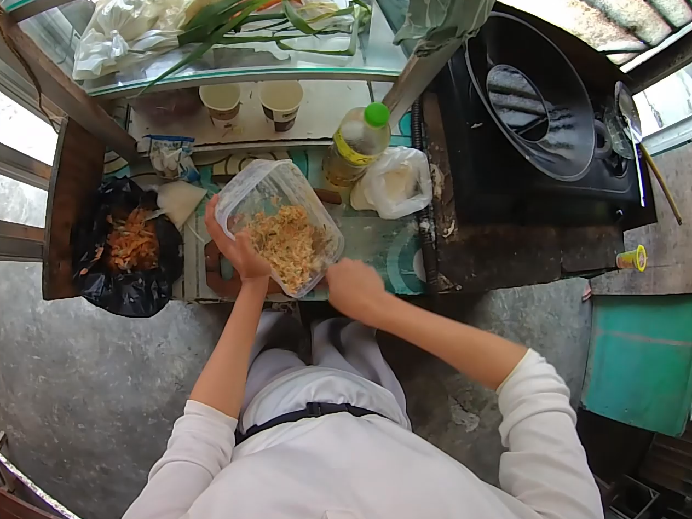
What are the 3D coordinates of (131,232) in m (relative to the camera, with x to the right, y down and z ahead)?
(-0.367, -0.042, 0.494)

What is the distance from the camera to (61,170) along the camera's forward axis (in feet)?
1.26

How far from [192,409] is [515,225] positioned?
0.76m

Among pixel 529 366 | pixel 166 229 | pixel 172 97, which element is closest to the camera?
pixel 529 366

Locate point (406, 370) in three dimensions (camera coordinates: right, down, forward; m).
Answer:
(0.336, 0.591, 1.715)

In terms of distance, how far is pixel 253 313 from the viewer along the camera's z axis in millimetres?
439

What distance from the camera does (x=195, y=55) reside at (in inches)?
13.74

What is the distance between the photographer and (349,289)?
42.6 centimetres

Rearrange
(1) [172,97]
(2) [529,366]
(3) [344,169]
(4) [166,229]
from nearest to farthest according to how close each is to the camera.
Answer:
(2) [529,366] < (1) [172,97] < (4) [166,229] < (3) [344,169]

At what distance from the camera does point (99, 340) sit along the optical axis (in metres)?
1.23

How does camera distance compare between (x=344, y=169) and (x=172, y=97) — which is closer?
(x=172, y=97)

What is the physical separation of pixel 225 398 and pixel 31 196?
1.72 m

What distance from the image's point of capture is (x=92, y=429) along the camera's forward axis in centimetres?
123.0

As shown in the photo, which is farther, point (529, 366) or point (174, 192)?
point (174, 192)

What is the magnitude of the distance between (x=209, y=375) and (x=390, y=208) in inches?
14.87

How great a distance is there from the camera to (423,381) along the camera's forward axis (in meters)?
1.69

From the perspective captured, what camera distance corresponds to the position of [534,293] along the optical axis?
1858 millimetres

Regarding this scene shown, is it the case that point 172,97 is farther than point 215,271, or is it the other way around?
point 215,271

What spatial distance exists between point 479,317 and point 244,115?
62.07 inches

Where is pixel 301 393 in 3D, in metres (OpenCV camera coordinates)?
(-0.052, 0.175, 0.413)

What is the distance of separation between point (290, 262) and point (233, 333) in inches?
6.28

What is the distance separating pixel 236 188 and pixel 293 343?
93.1 centimetres

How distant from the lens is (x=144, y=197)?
499 millimetres
